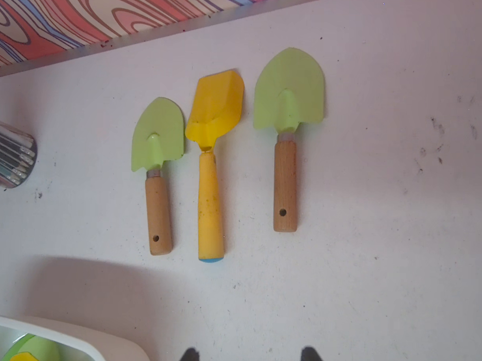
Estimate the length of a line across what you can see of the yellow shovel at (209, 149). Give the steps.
Physical size: about 18.7 cm
Edge pixels: (198, 247), (219, 73)
Size in pixels = sqrt((219 - 198)^2 + (247 - 73)^2) = 175 px
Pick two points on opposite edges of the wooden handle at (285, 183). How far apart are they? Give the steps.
Physical size: about 8.0 cm
Edge pixels: (285, 140), (285, 231)
Size in pixels = 231 - 140 = 91 px
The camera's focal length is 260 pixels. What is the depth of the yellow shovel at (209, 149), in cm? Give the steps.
Distance from the camera = focal length * physical size / size in pixels = 260 * 18.7 / 175 = 27.8 cm
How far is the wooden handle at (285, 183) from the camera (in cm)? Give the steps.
Distance from the camera = focal length * physical size / size in pixels = 260 * 8.0 / 91 = 22.9 cm
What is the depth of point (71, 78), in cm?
40.6
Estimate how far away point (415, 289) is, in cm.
21.7
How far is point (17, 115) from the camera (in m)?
0.431
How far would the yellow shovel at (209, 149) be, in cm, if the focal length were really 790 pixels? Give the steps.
Distance from the camera = focal length * physical size / size in pixels = 790 * 18.7 / 175 = 84.4 cm
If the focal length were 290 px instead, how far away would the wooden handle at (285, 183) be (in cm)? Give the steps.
Distance from the camera = focal length * physical size / size in pixels = 290 * 8.0 / 91 = 25.5 cm
